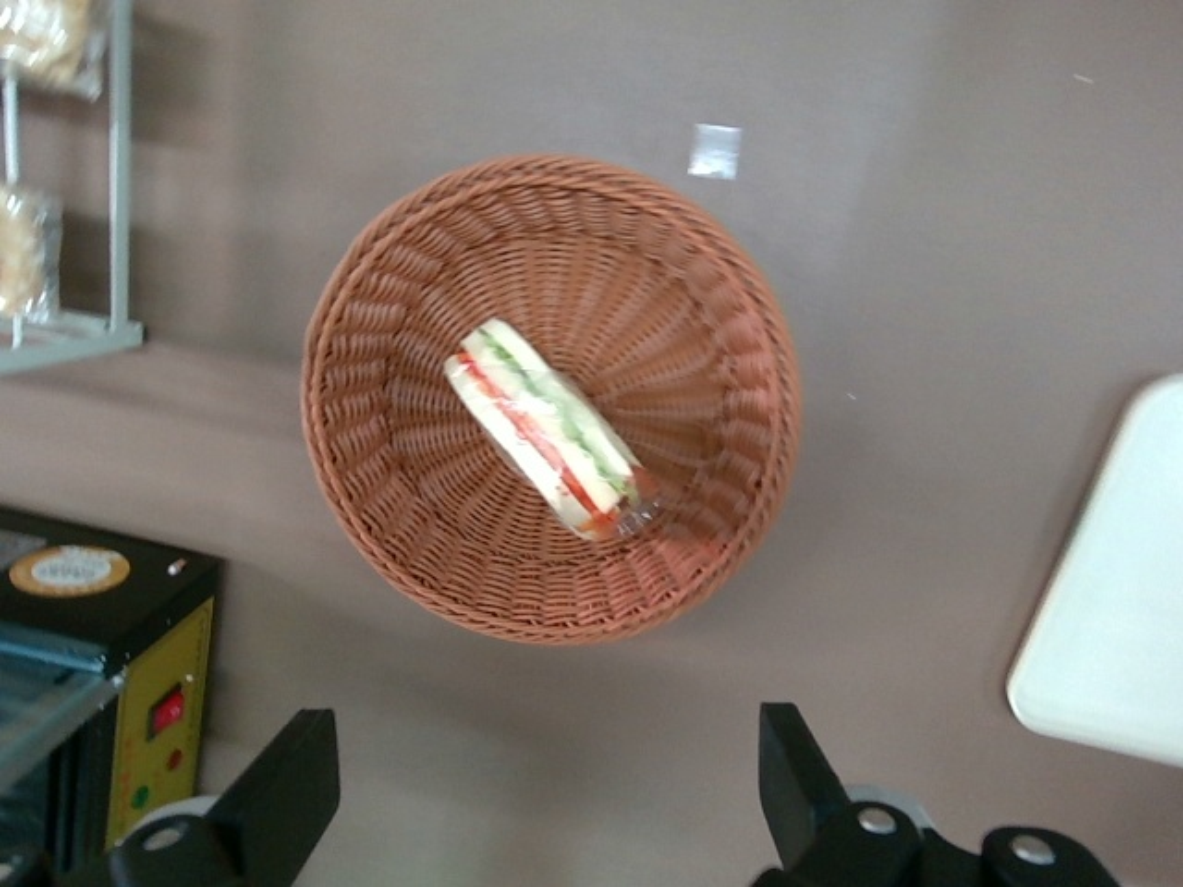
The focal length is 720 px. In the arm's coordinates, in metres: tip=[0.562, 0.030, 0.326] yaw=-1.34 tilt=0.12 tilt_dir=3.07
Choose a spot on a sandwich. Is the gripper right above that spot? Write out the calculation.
Sandwich: pixel (531, 411)
Where the gripper would land: (585, 436)
Error right in the picture ≈ -0.031 m
Error up in the picture ≈ 0.009 m
Picture right, in the arm's axes = (cos(yaw), sin(yaw)) = (cos(-1.34), sin(-1.34)) = (0.229, -0.973)
Picture up, in the arm's axes = (-sin(yaw), cos(yaw)) = (0.973, 0.229)
Move = error right * picture right + error up * picture up = -0.031 * (0.229, -0.973) + 0.009 * (0.973, 0.229) = (0.002, 0.032) m
Target = tip + move = (0.562, 0.030) + (0.002, 0.032) = (0.564, 0.062) m
Distance to move = sqrt(0.002^2 + 0.032^2) = 0.032 m
Lined up (within 0.02 m)? 0.032 >= 0.02, so no
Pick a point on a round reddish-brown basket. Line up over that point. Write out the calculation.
Round reddish-brown basket: pixel (625, 285)
Where the gripper would land: (585, 436)
Error right in the picture ≈ 0.022 m
Error up in the picture ≈ 0.073 m
Picture right, in the arm's axes = (cos(yaw), sin(yaw)) = (cos(-1.34), sin(-1.34)) = (0.229, -0.973)
Picture up, in the arm's axes = (-sin(yaw), cos(yaw)) = (0.973, 0.229)
Move = error right * picture right + error up * picture up = 0.022 * (0.229, -0.973) + 0.073 * (0.973, 0.229) = (0.076, -0.005) m
Target = tip + move = (0.562, 0.030) + (0.076, -0.005) = (0.638, 0.025) m
Distance to move = sqrt(0.076^2 + (-0.005)^2) = 0.076 m
Lined up before moving (within 0.02 m)? 0.076 >= 0.02, so no
